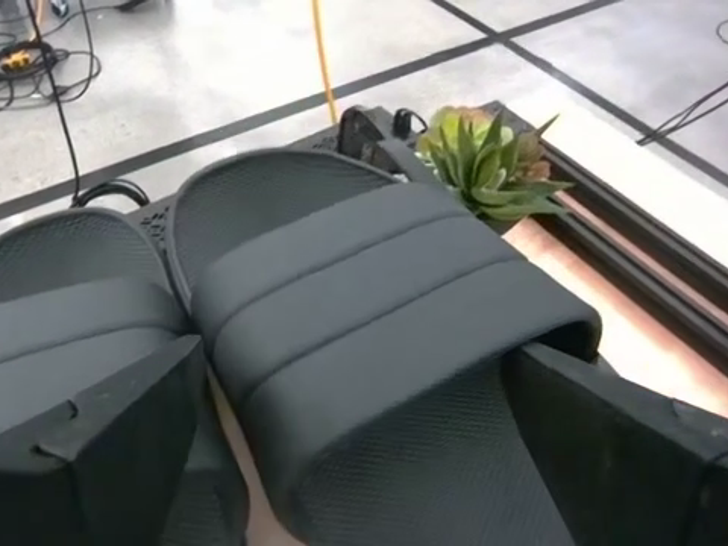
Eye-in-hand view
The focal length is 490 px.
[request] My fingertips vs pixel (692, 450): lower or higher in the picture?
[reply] Higher.
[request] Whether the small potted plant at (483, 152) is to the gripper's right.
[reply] Yes
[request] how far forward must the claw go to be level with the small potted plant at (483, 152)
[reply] Roughly 24.5 cm.
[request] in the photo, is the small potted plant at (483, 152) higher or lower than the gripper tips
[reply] Higher.
